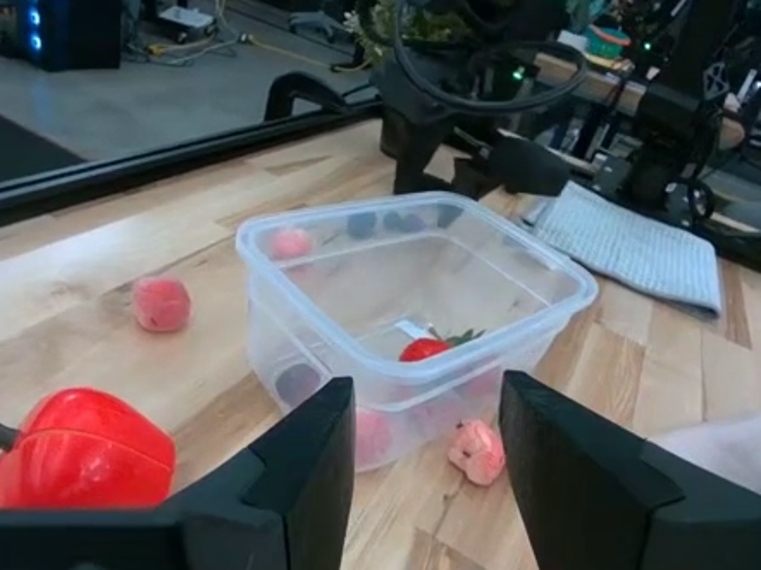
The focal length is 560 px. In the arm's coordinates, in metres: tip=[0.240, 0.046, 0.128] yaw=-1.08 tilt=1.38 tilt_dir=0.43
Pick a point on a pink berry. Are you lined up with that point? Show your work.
Pink berry: at (159, 298)
Where the gripper would land if lowered vertically: below the image
Gap right in the image ~ -0.099 m
Gap up in the image ~ 0.175 m
Image right, in the arm's axes = (cos(yaw), sin(yaw)) = (cos(-1.08), sin(-1.08)) = (0.471, -0.882)
Image up, in the arm's axes = (-sin(yaw), cos(yaw)) = (0.882, 0.471)
Move = gap right * image right + gap up * image up = -0.099 * (0.471, -0.882) + 0.175 * (0.882, 0.471) = (0.108, 0.170) m
Goal = tip + move = (0.240, 0.046) + (0.108, 0.170) = (0.348, 0.216) m
Length of the move = sqrt(0.108**2 + 0.170**2) = 0.201 m
Lined up (within 0.02 m)? 0.201 >= 0.02, so no
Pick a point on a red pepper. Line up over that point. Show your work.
Red pepper: at (86, 457)
Where the gripper would land if lowered vertically: below the image
Gap right in the image ~ -0.083 m
Gap up in the image ~ 0.047 m
Image right, in the arm's axes = (cos(yaw), sin(yaw)) = (cos(-1.08), sin(-1.08)) = (0.471, -0.882)
Image up, in the arm's axes = (-sin(yaw), cos(yaw)) = (0.882, 0.471)
Move = gap right * image right + gap up * image up = -0.083 * (0.471, -0.882) + 0.047 * (0.882, 0.471) = (0.002, 0.095) m
Goal = tip + move = (0.240, 0.046) + (0.002, 0.095) = (0.242, 0.141) m
Length of the move = sqrt(0.002**2 + 0.095**2) = 0.095 m
Lined up before moving (within 0.02 m)? 0.095 >= 0.02, so no
